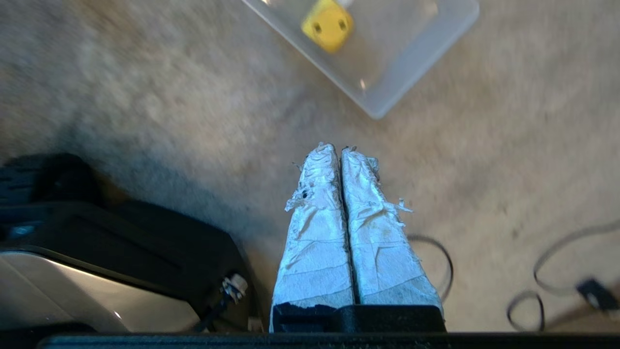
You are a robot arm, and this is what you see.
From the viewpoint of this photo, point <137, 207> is 47 cm away.
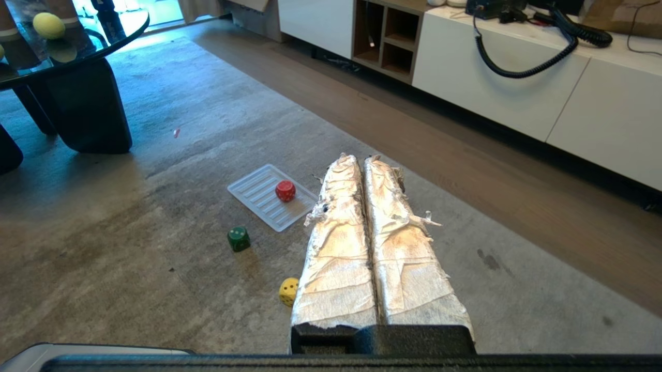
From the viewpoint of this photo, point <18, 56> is 81 cm away.
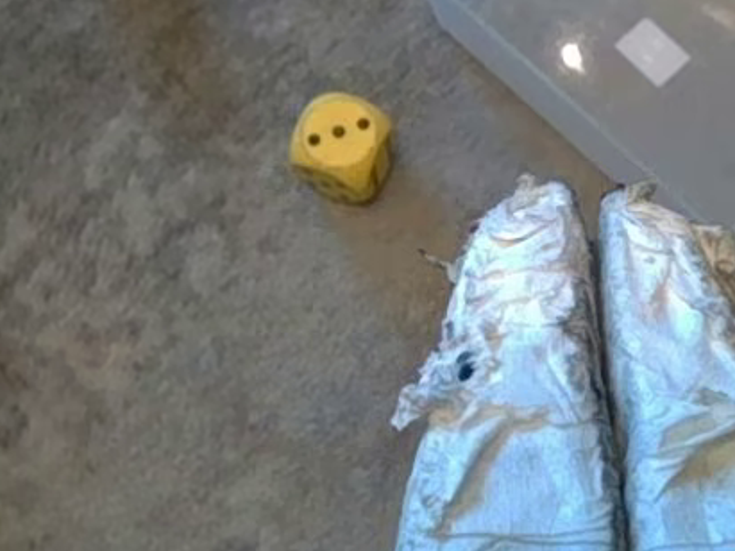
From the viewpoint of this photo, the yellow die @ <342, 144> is 68 cm away.
